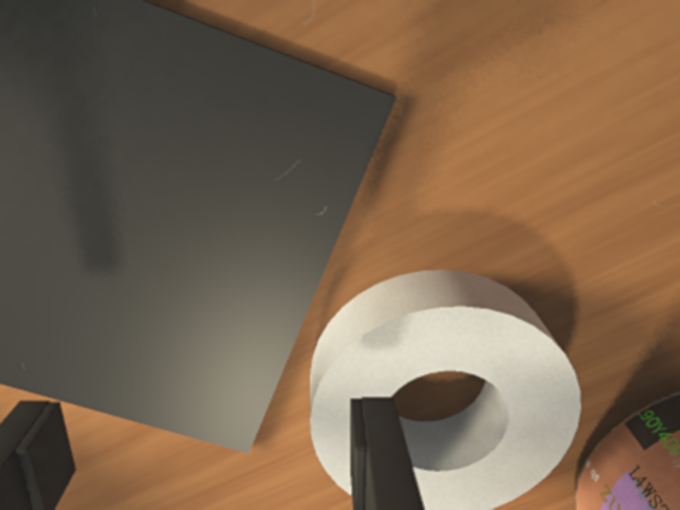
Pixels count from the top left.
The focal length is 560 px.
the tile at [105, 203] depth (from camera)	13 cm
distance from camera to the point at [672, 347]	16 cm
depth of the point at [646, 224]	14 cm
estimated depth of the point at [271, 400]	16 cm
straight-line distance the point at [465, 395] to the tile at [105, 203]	11 cm
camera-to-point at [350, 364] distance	13 cm
